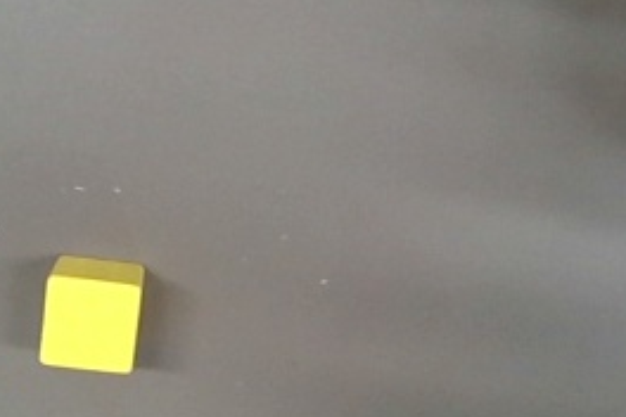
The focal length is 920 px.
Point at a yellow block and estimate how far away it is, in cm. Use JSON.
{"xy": [88, 332], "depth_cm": 48.0}
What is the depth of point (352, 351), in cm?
54.5
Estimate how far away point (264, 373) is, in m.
0.546
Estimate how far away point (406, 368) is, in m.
0.547
